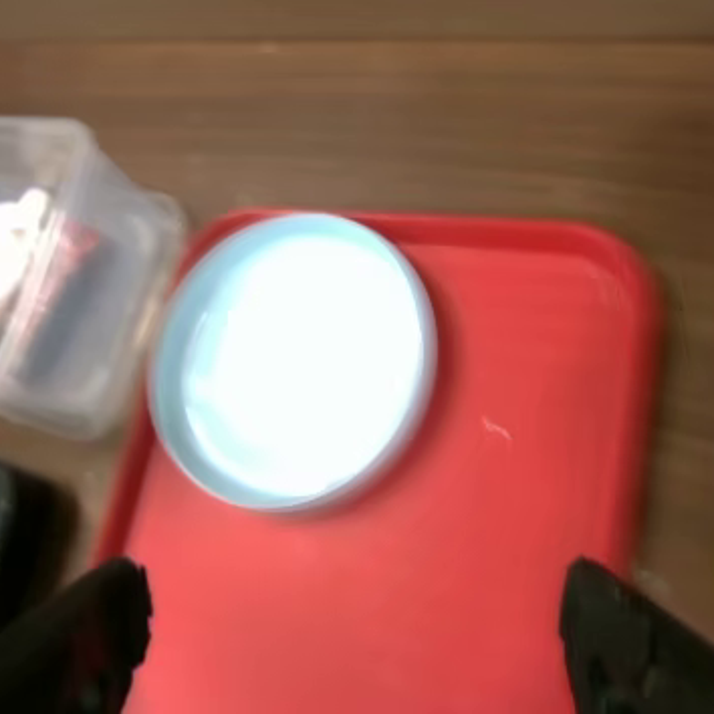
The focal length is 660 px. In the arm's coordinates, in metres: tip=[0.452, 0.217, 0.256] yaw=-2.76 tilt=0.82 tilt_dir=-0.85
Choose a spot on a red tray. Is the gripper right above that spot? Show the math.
Red tray: at (364, 606)
Going straight down, the gripper lands at: (527, 579)
Offset right in the image: about -0.089 m
Offset up in the image: about -0.015 m
Image right, in the arm's axes = (cos(yaw), sin(yaw)) = (cos(-2.76), sin(-2.76)) = (-0.928, -0.372)
Image up, in the arm's axes = (-sin(yaw), cos(yaw)) = (0.372, -0.928)
Move = offset right * image right + offset up * image up = -0.089 * (-0.928, -0.372) + (-0.015) * (0.372, -0.928) = (0.077, 0.047) m
New position = tip + move = (0.452, 0.217) + (0.077, 0.047) = (0.529, 0.264) m
Distance to move = sqrt(0.077^2 + 0.047^2) = 0.090 m
Lined up (within 0.02 m)? 0.090 >= 0.02, so no
